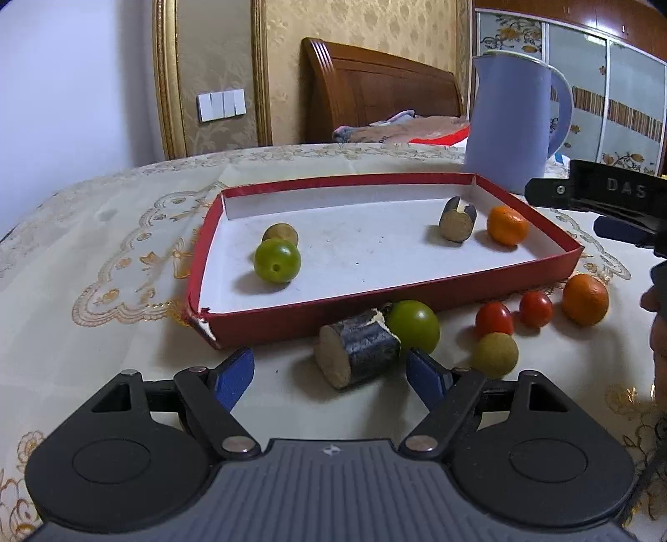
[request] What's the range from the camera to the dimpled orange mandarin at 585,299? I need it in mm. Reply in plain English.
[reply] I'd estimate 177 mm.
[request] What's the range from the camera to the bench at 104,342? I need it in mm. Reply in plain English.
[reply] I'd estimate 176 mm.
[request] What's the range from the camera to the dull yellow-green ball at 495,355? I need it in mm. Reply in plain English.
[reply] I'd estimate 152 mm.
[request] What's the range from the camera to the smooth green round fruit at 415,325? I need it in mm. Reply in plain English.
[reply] I'd estimate 160 mm.
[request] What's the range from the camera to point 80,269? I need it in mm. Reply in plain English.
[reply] I'd estimate 250 mm.
